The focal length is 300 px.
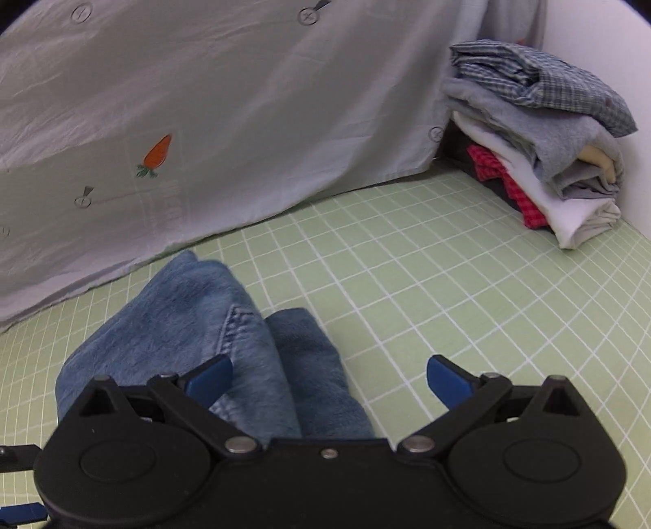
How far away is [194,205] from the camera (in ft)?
1.328

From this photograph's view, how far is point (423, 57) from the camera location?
0.353 meters

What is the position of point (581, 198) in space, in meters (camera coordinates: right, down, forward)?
(0.332, -0.111, 0.292)

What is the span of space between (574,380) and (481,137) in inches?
14.43

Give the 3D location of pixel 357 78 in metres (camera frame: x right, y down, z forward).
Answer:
(0.033, -0.284, 0.355)

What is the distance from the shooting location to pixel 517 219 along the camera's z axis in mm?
393

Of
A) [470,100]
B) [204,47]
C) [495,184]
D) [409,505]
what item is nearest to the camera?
[409,505]

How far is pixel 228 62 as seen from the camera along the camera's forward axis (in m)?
0.279

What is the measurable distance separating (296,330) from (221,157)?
277 millimetres

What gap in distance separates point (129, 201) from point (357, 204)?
33.9 cm

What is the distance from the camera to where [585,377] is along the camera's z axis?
20.7cm

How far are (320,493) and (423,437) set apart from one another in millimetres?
26

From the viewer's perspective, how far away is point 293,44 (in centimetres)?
29.2

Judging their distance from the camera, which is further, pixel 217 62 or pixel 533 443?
pixel 217 62

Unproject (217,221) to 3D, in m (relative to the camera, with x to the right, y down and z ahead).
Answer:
(-0.172, -0.090, 0.422)

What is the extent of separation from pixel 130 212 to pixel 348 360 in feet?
1.202

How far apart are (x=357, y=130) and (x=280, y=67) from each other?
0.492ft

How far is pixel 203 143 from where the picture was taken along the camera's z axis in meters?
0.344

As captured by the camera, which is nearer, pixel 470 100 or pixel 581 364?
pixel 581 364

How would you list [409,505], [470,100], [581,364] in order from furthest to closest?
[470,100], [581,364], [409,505]

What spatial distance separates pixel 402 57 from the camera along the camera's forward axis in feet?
1.135

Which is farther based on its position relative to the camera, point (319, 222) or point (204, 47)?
point (319, 222)

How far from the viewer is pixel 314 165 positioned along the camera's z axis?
16.89 inches
